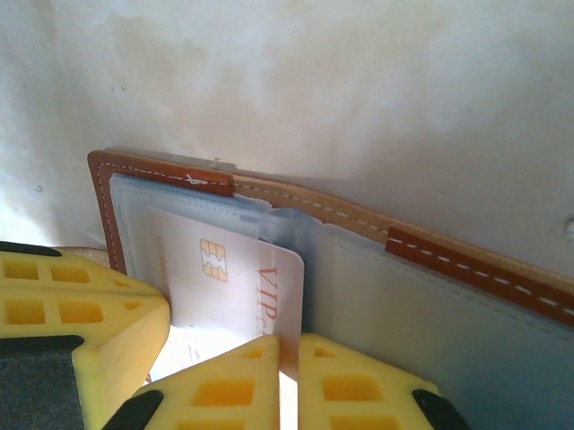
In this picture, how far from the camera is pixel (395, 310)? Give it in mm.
Its depth is about 73 mm.
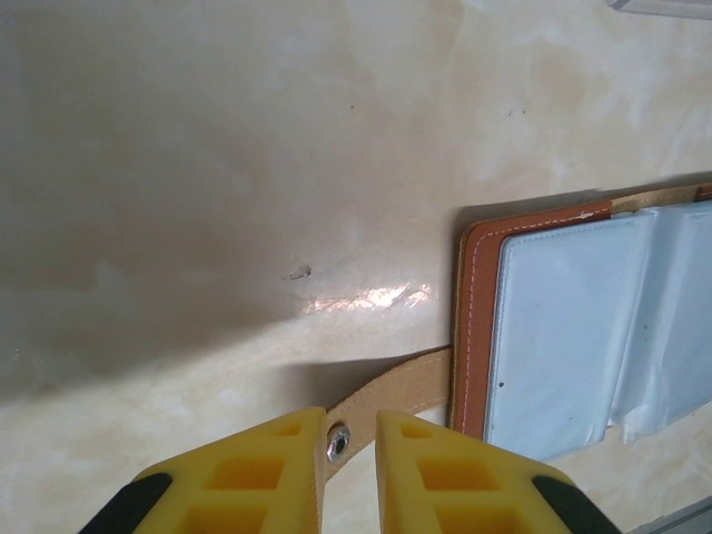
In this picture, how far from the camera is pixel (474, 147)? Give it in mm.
Its depth is about 120 mm.
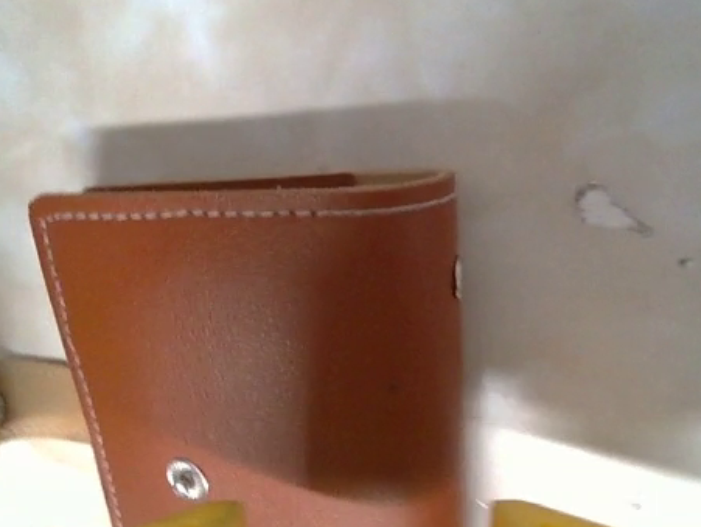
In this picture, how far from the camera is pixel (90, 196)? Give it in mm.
Its depth is about 97 mm.
